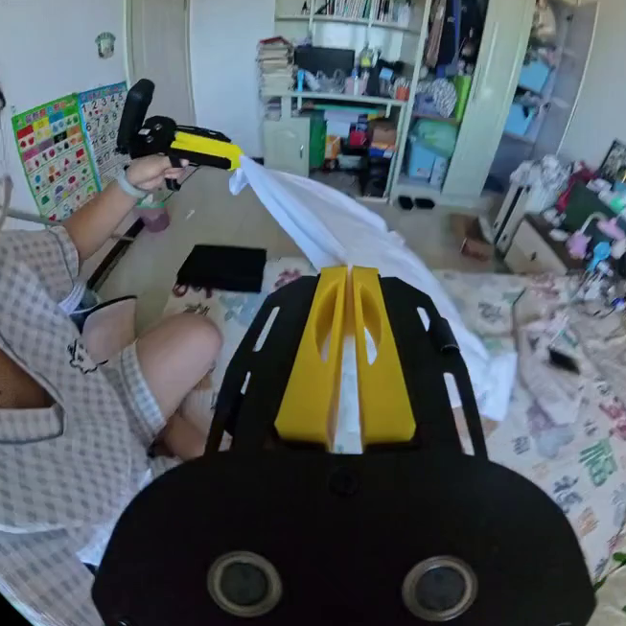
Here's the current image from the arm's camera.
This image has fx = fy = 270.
[request] The spot at (441, 80) closer than the spot at (475, 141)? Answer yes or no.
[reply] Yes.
[request] Report the depth value at the spot at (339, 55). Measure in m. A rough figure will do.
[reply] 1.6 m.
[request] Which object, the spot at (367, 102) or the spot at (143, 364), has more distance to the camera?
[reply] The spot at (367, 102).
[request] how far away is the spot at (263, 56) from the camera in this shot
Measure in m. A rough figure will do.
[reply] 1.5 m.
[request] Not the pixel distance, the real one: how far is the spot at (441, 80) from the spot at (339, 55)? Measure in m. A rough figure will do.
[reply] 0.9 m.
[request] Measure how far the spot at (263, 56) and the spot at (475, 141) are from each other. Measure in m. A rough figure will do.
[reply] 1.9 m.
[request] Quick one: depth of the spot at (231, 122)? Measure in m. A rough figure will do.
[reply] 2.4 m.
[request] How far from the spot at (231, 122) is the spot at (143, 364)? Measure in m. A rough figure will do.
[reply] 2.9 m.
